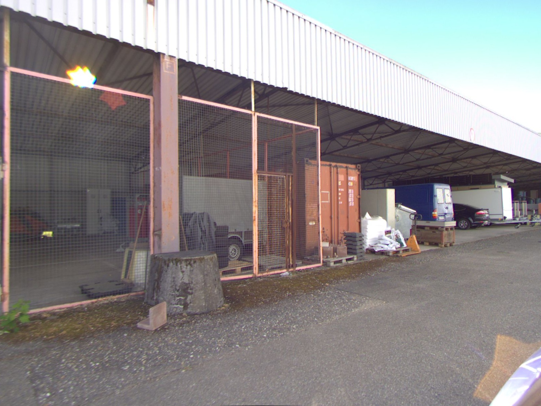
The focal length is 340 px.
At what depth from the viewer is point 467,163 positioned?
31.2 meters

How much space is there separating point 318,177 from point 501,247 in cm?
692

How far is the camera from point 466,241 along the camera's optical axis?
42.3 feet

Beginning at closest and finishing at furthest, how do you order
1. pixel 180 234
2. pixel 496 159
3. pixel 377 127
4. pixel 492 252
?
1. pixel 180 234
2. pixel 492 252
3. pixel 377 127
4. pixel 496 159

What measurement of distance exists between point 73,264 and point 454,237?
548 inches

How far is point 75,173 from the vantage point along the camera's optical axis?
1719cm

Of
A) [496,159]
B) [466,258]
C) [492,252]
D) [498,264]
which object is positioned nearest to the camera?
[498,264]

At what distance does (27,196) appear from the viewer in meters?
15.8

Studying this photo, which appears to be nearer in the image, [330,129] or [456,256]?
[456,256]

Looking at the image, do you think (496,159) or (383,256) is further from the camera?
(496,159)

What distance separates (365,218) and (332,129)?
7096 mm

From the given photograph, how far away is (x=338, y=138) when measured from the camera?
18790mm

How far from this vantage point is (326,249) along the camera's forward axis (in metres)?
8.37

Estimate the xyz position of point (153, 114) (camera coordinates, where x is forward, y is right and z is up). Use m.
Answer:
(5.65, -1.99, 1.45)

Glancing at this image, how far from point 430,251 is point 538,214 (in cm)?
1628

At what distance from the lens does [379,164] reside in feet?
91.4

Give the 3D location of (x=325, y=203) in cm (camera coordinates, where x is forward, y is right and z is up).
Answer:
(928, 151, -2)

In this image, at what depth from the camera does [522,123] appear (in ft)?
60.3

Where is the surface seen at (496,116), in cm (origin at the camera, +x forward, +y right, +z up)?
(1579, 1049, 384)

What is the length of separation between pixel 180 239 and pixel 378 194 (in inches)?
323

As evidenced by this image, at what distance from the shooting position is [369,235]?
10234 millimetres

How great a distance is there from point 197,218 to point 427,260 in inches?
238
